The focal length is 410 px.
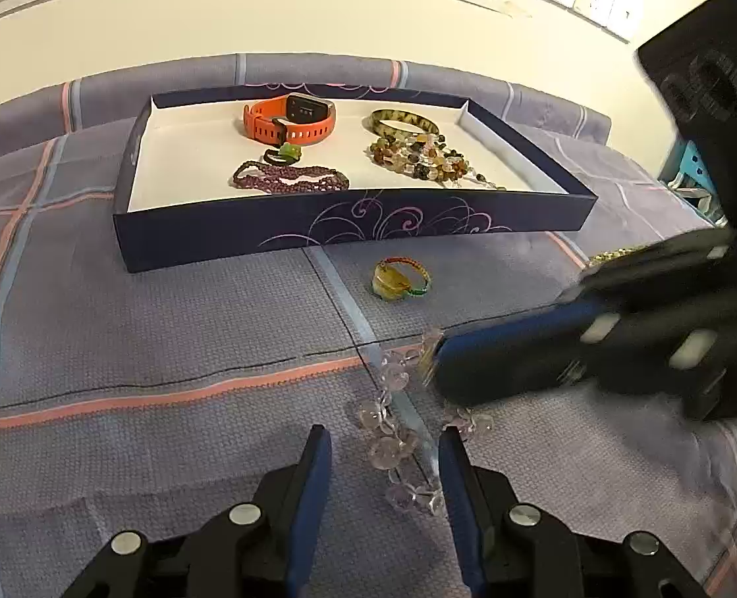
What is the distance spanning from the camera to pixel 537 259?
0.229 meters

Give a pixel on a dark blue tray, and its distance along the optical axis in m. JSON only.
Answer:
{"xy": [353, 222], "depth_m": 0.196}

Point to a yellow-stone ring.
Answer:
[394, 279]

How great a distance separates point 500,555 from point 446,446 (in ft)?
0.139

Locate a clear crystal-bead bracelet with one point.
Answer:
(399, 440)

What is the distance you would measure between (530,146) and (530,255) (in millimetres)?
133

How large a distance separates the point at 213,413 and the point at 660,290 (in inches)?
6.11

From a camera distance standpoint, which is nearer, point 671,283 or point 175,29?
point 671,283

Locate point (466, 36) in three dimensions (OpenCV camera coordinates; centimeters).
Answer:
(11.3, -32.1, 40.5)

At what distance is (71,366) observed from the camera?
12.3 cm

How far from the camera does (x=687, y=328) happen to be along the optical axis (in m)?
0.066

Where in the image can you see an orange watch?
(290, 119)

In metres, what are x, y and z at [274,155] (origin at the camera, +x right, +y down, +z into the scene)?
(-0.062, -0.095, 0.252)

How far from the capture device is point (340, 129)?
308mm

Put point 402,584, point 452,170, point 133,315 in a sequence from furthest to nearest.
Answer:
point 452,170 → point 133,315 → point 402,584

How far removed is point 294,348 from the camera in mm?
150

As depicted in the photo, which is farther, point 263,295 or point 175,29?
point 175,29

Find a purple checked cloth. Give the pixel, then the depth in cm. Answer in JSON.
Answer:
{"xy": [116, 342], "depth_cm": 13.5}

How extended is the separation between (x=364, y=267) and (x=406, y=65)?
320 millimetres

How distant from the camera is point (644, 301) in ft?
0.365

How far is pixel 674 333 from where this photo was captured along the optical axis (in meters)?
0.068

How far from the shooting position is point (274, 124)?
256 mm
